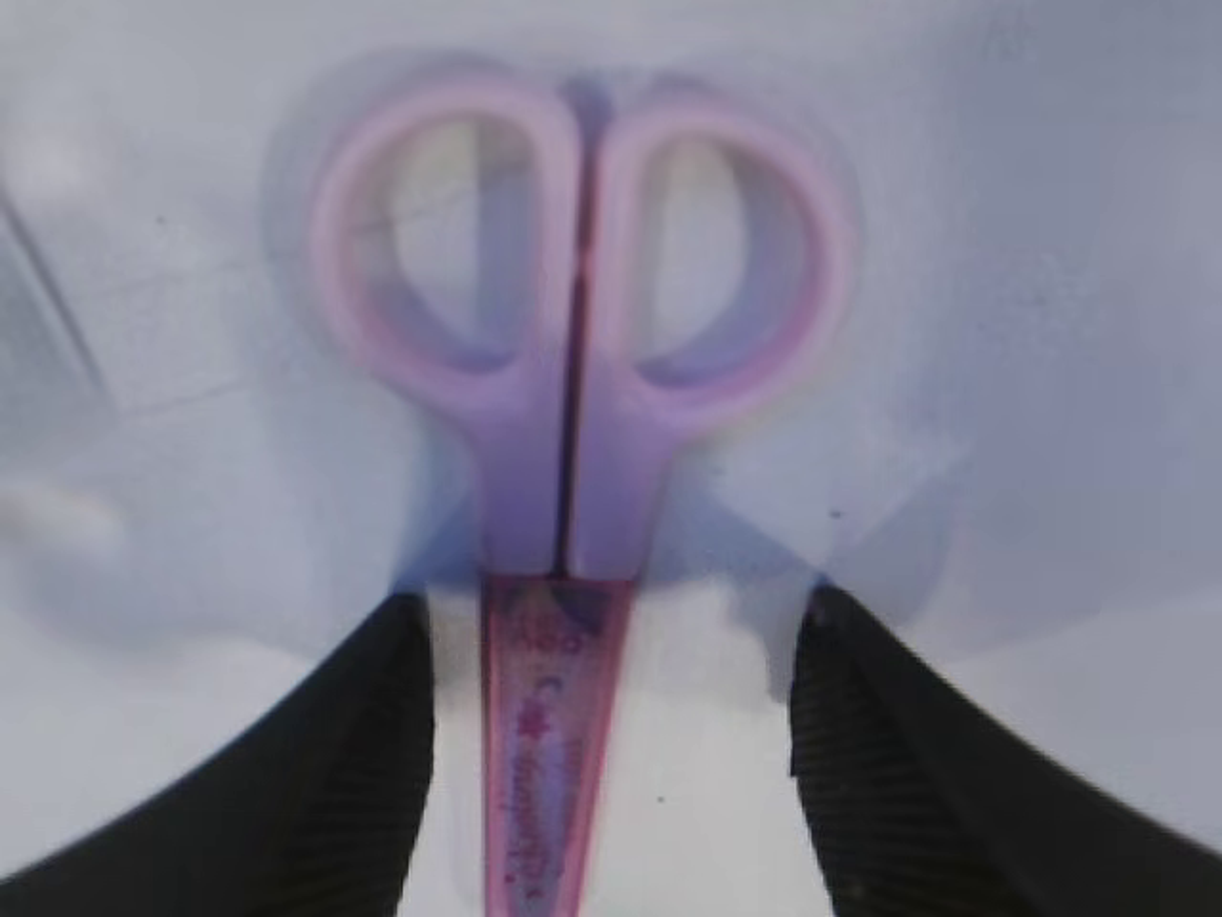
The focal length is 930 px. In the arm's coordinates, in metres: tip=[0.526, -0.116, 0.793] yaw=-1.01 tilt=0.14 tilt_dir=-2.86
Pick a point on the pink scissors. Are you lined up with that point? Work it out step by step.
Pink scissors: pixel (571, 478)
Going straight down, the gripper lands at: (606, 619)
Offset right in the picture ≈ -0.004 m
Offset up in the picture ≈ 0.026 m
Picture right, in the arm's axes = (cos(yaw), sin(yaw)) = (cos(-1.01), sin(-1.01)) = (0.532, -0.847)
Picture up, in the arm's axes = (-sin(yaw), cos(yaw)) = (0.847, 0.532)
Move = offset right * picture right + offset up * picture up = -0.004 * (0.532, -0.847) + 0.026 * (0.847, 0.532) = (0.020, 0.017) m
Goal = tip + move = (0.526, -0.116) + (0.020, 0.017) = (0.546, -0.099) m
Distance to move = sqrt(0.020^2 + 0.017^2) = 0.026 m
Lined up (within 0.02 m)? 0.026 >= 0.02, so no
